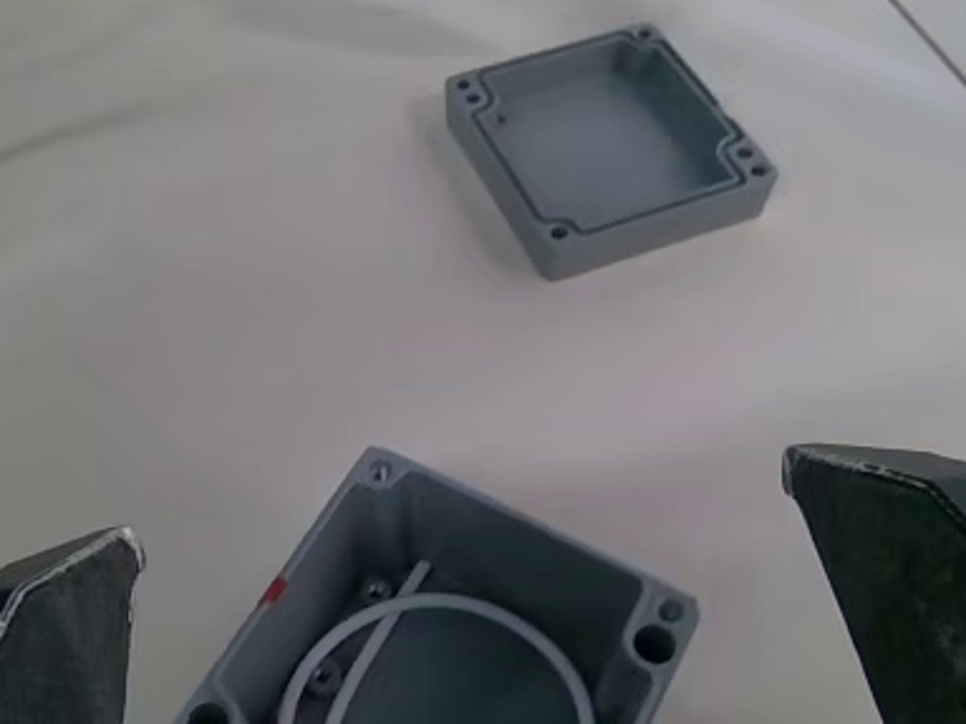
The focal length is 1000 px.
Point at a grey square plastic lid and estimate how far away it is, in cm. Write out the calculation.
Location: (609, 157)
Opposite edges: (484, 185), (722, 109)
Apparent span = sqrt((722 - 484)^2 + (185 - 109)^2) = 250 px
Real span ≈ 7.8 cm
Distance = focal length * real span / apparent span = 1000 * 7.8 / 250 = 31.2 cm
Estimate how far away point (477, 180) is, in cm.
29.6
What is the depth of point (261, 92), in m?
0.317
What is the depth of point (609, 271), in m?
0.278
